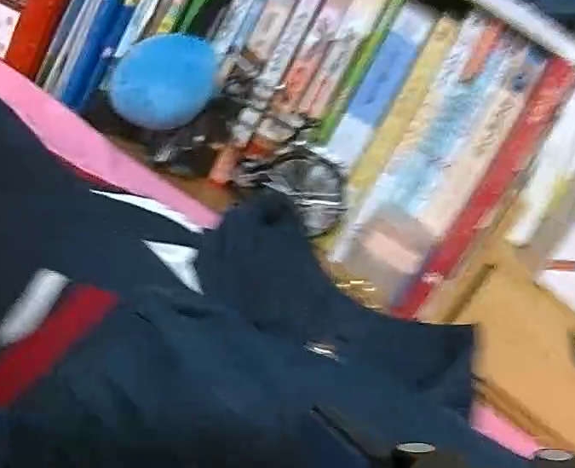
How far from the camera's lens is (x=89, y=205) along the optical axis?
0.309 m

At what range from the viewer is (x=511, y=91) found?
0.438 metres

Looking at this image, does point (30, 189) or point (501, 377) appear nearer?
point (30, 189)

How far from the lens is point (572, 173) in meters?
0.444

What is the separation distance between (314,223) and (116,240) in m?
0.209

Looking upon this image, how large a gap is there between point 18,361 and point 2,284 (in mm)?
39

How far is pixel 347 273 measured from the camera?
18.48 inches

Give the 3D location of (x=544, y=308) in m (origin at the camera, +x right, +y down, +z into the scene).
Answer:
(0.182, 0.049, 0.422)

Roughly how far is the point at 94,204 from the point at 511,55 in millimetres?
309

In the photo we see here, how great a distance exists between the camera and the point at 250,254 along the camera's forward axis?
0.364 m

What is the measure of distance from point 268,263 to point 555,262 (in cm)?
20.4

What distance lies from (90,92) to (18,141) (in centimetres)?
16.5

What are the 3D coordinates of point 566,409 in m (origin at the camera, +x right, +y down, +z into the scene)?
(0.209, 0.122, 0.426)

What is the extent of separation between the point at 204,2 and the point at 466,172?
0.229 meters

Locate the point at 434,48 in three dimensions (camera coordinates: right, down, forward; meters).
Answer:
(0.112, -0.136, 0.455)

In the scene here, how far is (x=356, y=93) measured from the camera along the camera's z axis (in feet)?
1.561

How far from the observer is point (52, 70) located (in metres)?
0.472

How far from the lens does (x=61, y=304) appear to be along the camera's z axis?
0.215 metres

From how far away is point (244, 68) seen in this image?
47.2 cm

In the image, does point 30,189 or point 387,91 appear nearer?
point 30,189
